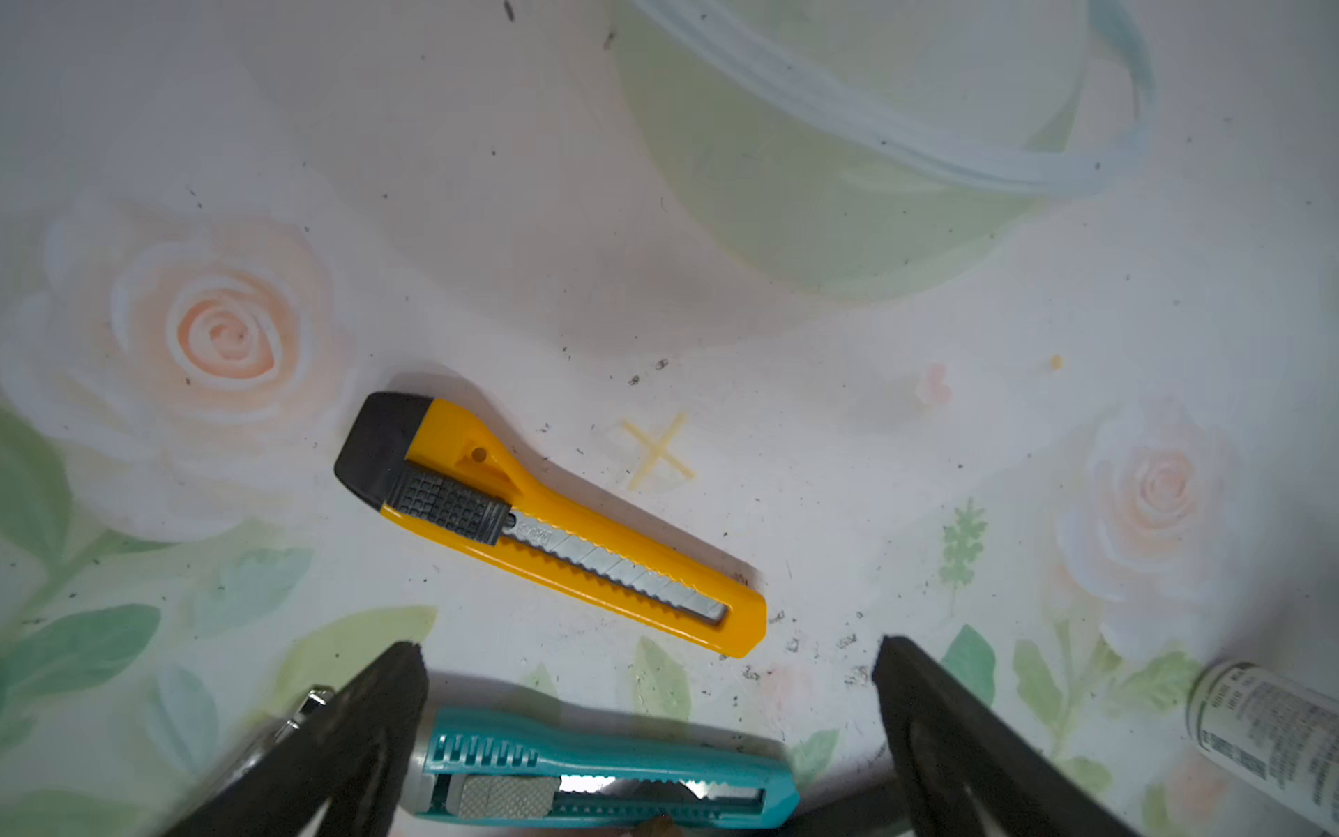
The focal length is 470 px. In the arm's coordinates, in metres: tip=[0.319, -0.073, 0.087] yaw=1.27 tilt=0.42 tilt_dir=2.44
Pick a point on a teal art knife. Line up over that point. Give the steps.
Teal art knife: at (602, 767)
Where the gripper would land: (621, 544)
Offset right in the picture: about -0.008 m
Offset up in the picture: about -0.074 m
Picture right, in the arm's axes = (cos(yaw), sin(yaw)) = (cos(1.27), sin(1.27)) = (0.296, 0.955)
Picture up, in the arm's axes = (-sin(yaw), cos(yaw)) = (-0.955, 0.296)
Move = offset right * picture right + offset up * picture up = -0.008 * (0.296, 0.955) + (-0.074) * (-0.955, 0.296) = (0.068, -0.030) m
New position = tip + move = (0.319, -0.073) + (0.068, -0.030) = (0.387, -0.103) m
Distance to move = sqrt(0.068^2 + (-0.030)^2) = 0.074 m
Lined up before moving (within 0.02 m)? 0.074 >= 0.02, so no
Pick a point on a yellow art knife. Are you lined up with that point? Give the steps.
Yellow art knife: at (572, 538)
Where the gripper would land: (621, 544)
Offset right in the picture: about -0.017 m
Offset up in the picture: about 0.003 m
Picture right, in the arm's axes = (cos(yaw), sin(yaw)) = (cos(1.27), sin(1.27)) = (0.296, 0.955)
Picture up, in the arm's axes = (-sin(yaw), cos(yaw)) = (-0.955, 0.296)
Move = offset right * picture right + offset up * picture up = -0.017 * (0.296, 0.955) + 0.003 * (-0.955, 0.296) = (-0.008, -0.015) m
New position = tip + move = (0.319, -0.073) + (-0.008, -0.015) = (0.311, -0.088) m
Distance to move = sqrt((-0.008)^2 + (-0.015)^2) = 0.017 m
Lined up (within 0.02 m)? 0.017 < 0.02, so yes
